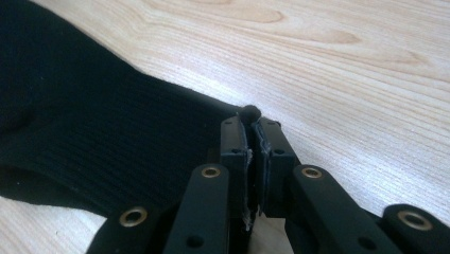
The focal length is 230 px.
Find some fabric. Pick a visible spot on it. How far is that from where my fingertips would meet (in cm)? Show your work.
Where the fingertips would meet: at (242, 140), depth ≈ 11.2 cm
Fabric: at (109, 132), depth ≈ 13.5 cm
Forward = object depth - fingertip depth = 13.5 - 11.2 = 2.3 cm
Right of the fingertips ≈ -7.6 cm
Down from the fingertips ≈ -0.3 cm
Straight-line distance = √(forward² + right² + down²) = √(2.3² + (-7.6)² + (-0.3)²) = 7.9 cm
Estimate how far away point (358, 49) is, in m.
0.14
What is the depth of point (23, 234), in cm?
12.0
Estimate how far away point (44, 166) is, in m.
0.11
